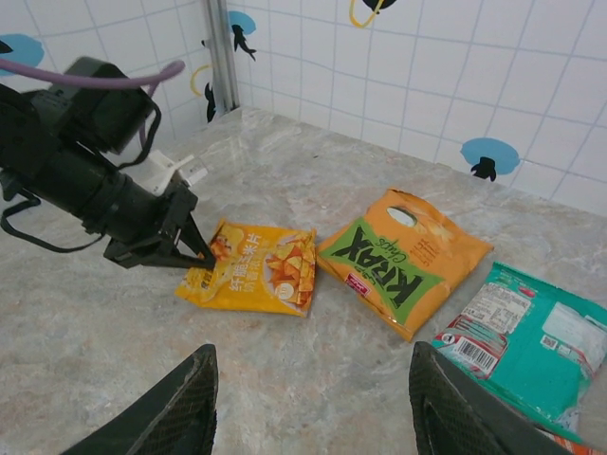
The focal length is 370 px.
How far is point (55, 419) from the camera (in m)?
0.329
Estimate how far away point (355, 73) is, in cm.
65.8
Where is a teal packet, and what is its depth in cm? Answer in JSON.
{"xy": [527, 338], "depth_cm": 34.5}
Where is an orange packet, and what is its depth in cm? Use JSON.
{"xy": [403, 255], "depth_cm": 43.2}
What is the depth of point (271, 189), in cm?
58.9
